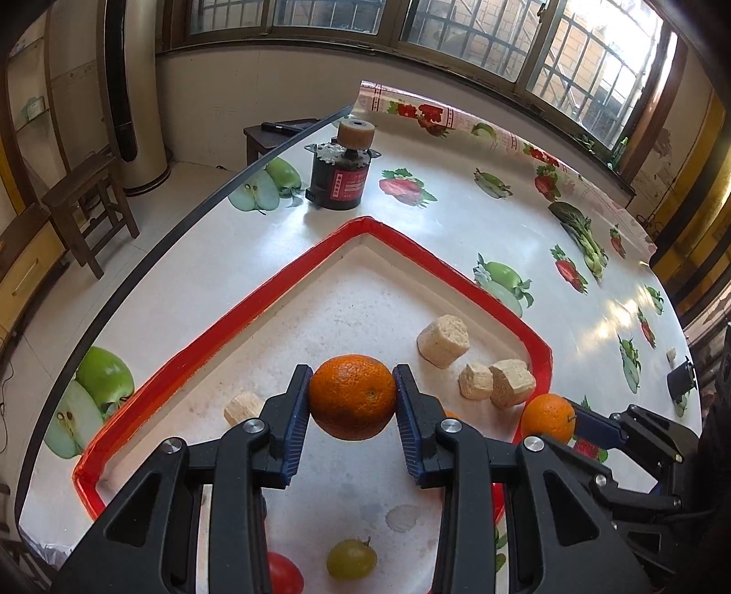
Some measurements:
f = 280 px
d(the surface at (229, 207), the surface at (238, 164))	160.7 centimetres
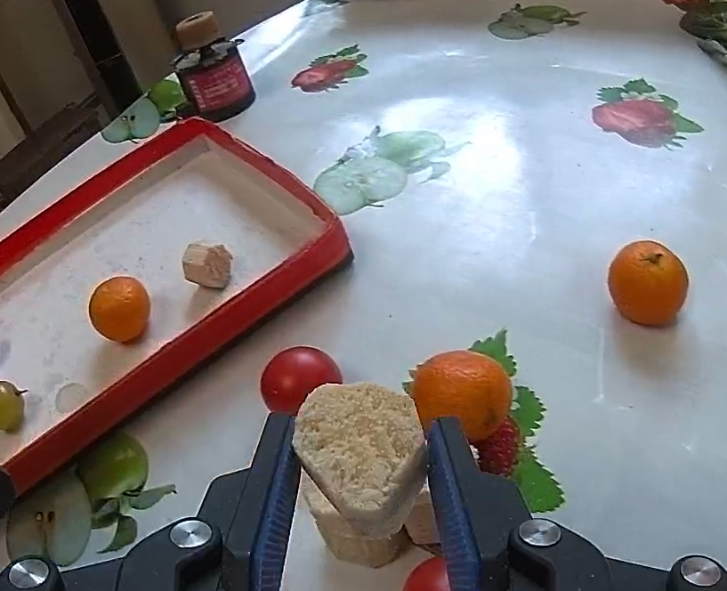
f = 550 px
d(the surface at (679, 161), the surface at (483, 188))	12.1 centimetres
